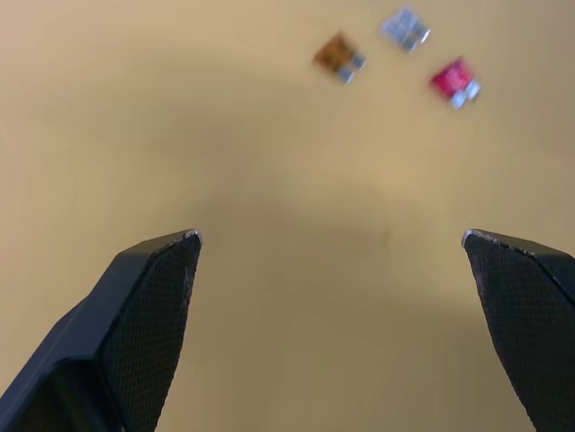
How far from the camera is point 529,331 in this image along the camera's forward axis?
0.075m

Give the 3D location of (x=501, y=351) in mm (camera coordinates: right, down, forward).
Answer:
(48, 30, 85)

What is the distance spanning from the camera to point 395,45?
18.6cm

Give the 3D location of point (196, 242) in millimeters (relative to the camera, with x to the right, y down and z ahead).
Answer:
(-24, 7, 102)

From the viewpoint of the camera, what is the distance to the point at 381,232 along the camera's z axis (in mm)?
150

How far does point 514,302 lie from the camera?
0.262ft

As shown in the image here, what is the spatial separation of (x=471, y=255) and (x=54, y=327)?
0.093 m

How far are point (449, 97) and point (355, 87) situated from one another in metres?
0.045

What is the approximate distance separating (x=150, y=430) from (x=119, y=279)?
0.029 meters

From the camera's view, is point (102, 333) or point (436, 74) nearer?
point (102, 333)

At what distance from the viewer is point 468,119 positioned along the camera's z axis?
17.6 centimetres

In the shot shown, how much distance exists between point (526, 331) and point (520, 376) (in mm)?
10

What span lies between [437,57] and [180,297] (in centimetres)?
16.7

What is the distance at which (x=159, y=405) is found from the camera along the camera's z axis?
75 mm

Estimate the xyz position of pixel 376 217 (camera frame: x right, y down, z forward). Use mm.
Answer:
(35, 0, 153)

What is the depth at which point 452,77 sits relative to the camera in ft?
0.583

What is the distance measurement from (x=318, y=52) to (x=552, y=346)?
15.6 centimetres

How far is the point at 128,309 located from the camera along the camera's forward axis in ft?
0.211

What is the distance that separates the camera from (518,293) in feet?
0.258
